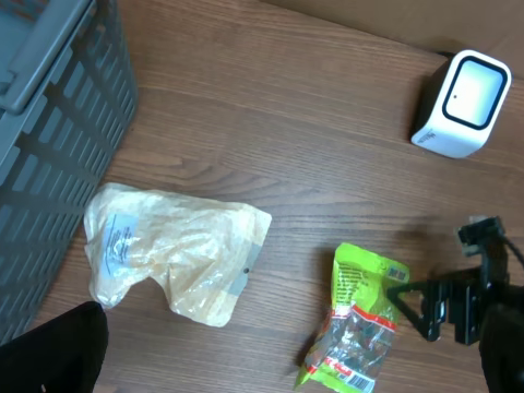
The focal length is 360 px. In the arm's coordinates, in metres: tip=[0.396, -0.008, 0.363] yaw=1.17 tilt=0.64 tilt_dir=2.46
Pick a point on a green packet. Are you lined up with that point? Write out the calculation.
Green packet: pixel (346, 355)
Spot straight below the gripper: (227, 267)
Error right in the picture ~ 0.143 m
Error up in the picture ~ -0.101 m
Picture right, in the arm's axes = (cos(yaw), sin(yaw)) = (cos(1.17), sin(1.17)) = (0.390, 0.921)
Picture up, in the arm's axes = (-sin(yaw), cos(yaw)) = (-0.921, 0.390)
Move = error right * picture right + error up * picture up = 0.143 * (0.390, 0.921) + (-0.101) * (-0.921, 0.390) = (0.149, 0.092) m
Target = tip + move = (0.396, -0.008) + (0.149, 0.092) = (0.545, 0.084) m
Distance to move = sqrt(0.149**2 + 0.092**2) = 0.175 m
Lined up (within 0.02 m)? 0.175 >= 0.02, so no
